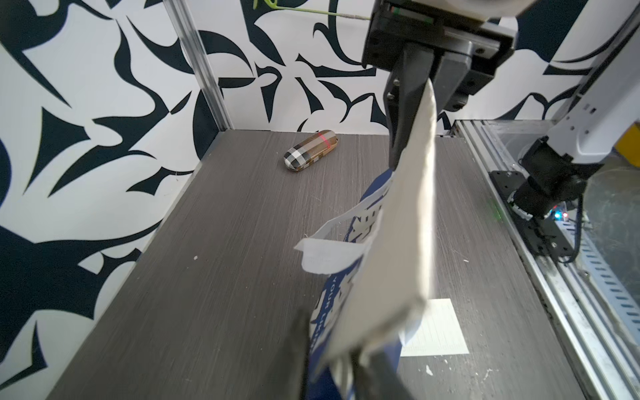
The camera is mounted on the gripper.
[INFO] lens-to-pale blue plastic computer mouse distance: not in the image
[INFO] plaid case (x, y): (310, 154)
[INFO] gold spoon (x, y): no gold spoon in view
